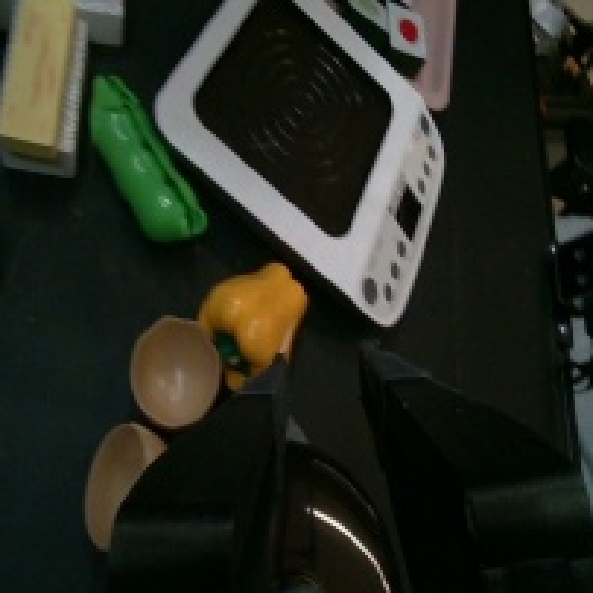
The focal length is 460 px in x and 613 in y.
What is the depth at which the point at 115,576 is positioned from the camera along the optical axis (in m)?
0.069

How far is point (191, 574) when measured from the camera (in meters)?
0.069

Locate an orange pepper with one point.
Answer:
(258,316)

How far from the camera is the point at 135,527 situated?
71 mm

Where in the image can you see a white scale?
(308, 127)

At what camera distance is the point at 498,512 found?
0.070 m

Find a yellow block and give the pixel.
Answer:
[45,74]

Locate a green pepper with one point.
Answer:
[141,156]

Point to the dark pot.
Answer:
(308, 571)

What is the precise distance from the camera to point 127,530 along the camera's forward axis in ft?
0.233

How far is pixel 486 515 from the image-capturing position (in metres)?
0.070

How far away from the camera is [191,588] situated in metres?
0.069
